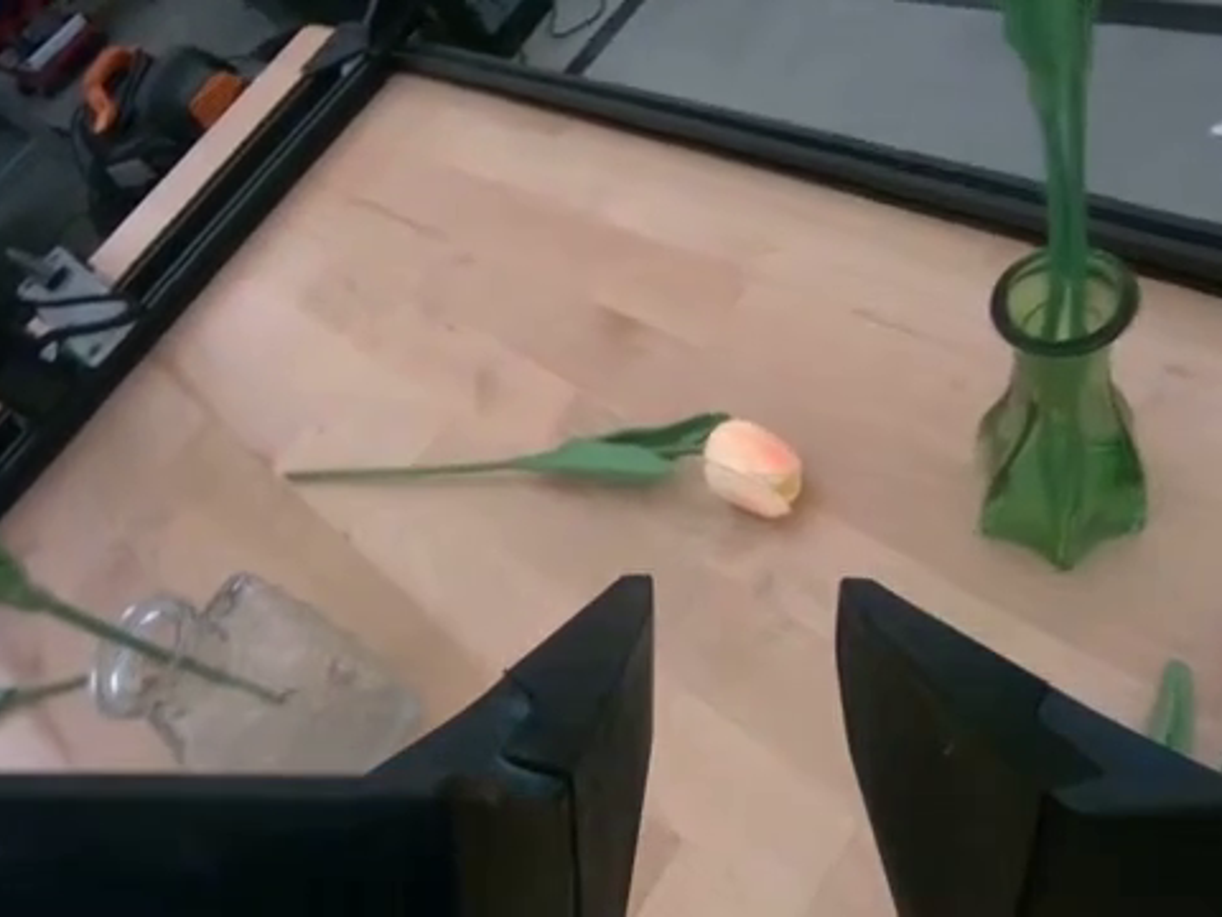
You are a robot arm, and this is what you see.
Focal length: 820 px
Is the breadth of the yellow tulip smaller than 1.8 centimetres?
No
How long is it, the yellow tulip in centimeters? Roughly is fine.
Around 5 centimetres, longest side.
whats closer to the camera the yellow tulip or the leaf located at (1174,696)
Going with the leaf.
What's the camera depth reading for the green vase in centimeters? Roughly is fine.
Somewhere near 27 centimetres.
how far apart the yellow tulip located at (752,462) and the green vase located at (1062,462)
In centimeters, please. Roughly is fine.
Around 12 centimetres.
